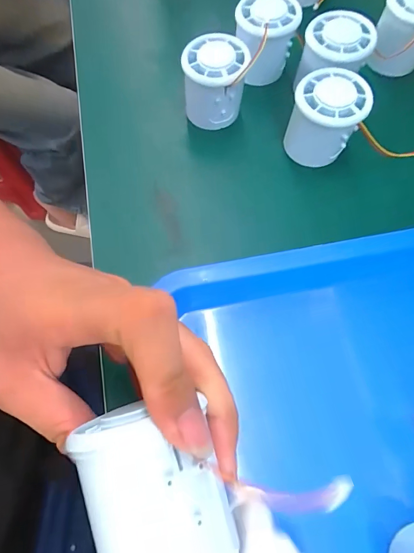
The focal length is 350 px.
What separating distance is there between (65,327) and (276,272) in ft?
0.533

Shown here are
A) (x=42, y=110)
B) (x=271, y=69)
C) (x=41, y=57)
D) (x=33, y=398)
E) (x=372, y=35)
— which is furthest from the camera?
(x=41, y=57)

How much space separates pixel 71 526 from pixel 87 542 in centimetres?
2.2

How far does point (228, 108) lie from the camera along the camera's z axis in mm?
318

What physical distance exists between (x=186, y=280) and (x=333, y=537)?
19.7 centimetres

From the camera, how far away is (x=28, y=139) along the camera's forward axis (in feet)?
2.233

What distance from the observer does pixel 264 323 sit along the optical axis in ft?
0.902

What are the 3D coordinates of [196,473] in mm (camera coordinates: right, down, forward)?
(-5, 68, 122)

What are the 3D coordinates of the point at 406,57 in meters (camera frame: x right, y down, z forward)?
(0.185, -0.206, 0.348)

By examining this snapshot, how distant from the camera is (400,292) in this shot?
0.271 metres

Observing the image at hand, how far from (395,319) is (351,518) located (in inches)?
5.50

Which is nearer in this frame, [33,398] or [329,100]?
[33,398]

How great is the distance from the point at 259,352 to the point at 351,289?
8.3 centimetres

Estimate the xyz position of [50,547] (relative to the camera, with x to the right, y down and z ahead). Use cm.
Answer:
(-13.3, 22.7, 28.4)

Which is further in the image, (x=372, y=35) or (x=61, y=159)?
(x=61, y=159)

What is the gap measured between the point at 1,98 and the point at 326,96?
25.27 inches

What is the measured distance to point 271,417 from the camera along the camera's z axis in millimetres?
276

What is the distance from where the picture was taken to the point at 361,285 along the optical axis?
27.0cm

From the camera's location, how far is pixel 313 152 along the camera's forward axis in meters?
0.321

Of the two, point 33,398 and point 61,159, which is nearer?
point 33,398

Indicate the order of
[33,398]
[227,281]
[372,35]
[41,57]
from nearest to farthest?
[33,398]
[227,281]
[372,35]
[41,57]

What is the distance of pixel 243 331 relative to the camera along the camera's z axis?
0.276m

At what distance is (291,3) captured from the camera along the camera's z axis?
321 millimetres
